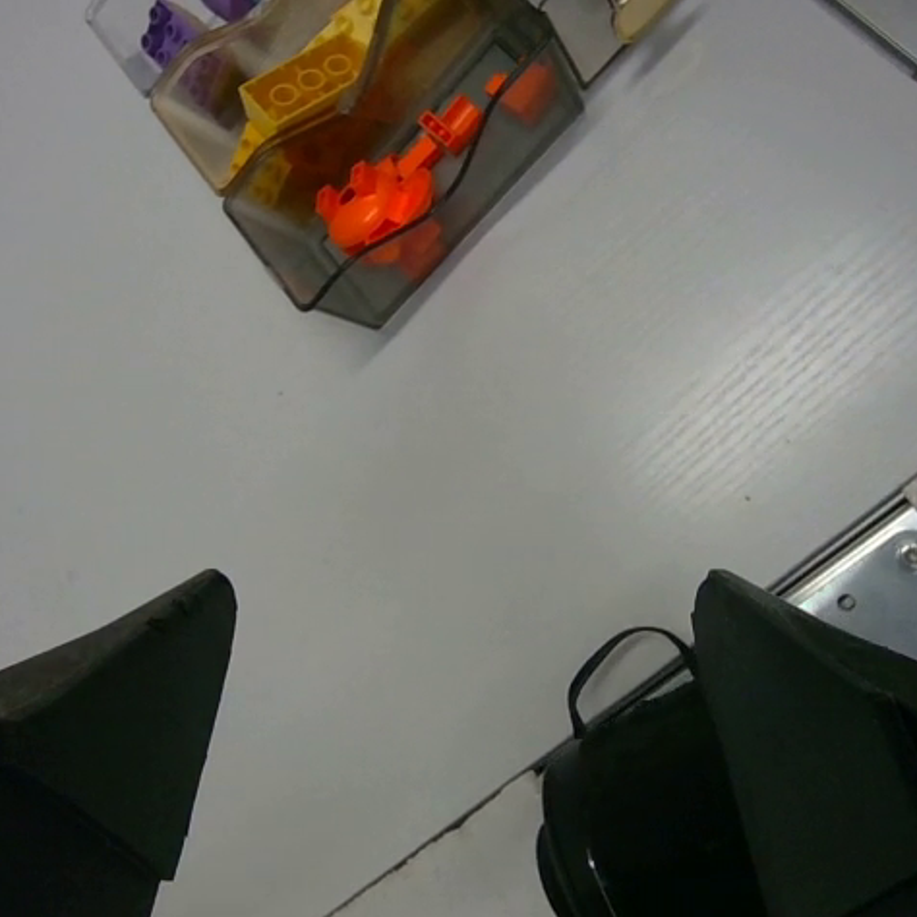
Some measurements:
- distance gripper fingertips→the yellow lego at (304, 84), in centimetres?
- 31.9 centimetres
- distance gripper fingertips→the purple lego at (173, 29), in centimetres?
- 41.6 centimetres
